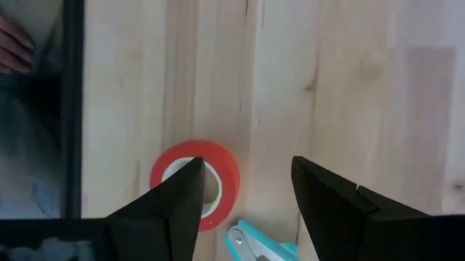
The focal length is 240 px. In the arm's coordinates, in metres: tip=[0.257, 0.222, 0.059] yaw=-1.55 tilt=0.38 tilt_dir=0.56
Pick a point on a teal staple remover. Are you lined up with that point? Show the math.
Teal staple remover: pixel (251, 246)
Going straight down, the gripper lands at: (265, 152)
Gap right in the picture ~ -0.008 m
Gap up in the picture ~ -0.069 m
Picture right, in the arm's axes = (cos(yaw), sin(yaw)) = (cos(-1.55), sin(-1.55)) = (0.021, -1.000)
Picture up, in the arm's axes = (-sin(yaw), cos(yaw)) = (1.000, 0.021)
Move = gap right * picture right + gap up * picture up = -0.008 * (0.021, -1.000) + (-0.069) * (1.000, 0.021) = (-0.069, 0.007) m
Target = tip + move = (0.257, 0.222) + (-0.069, 0.007) = (0.188, 0.229) m
Length of the move = sqrt((-0.069)**2 + 0.007**2) = 0.069 m
Lined up (within 0.02 m)? 0.069 >= 0.02, so no
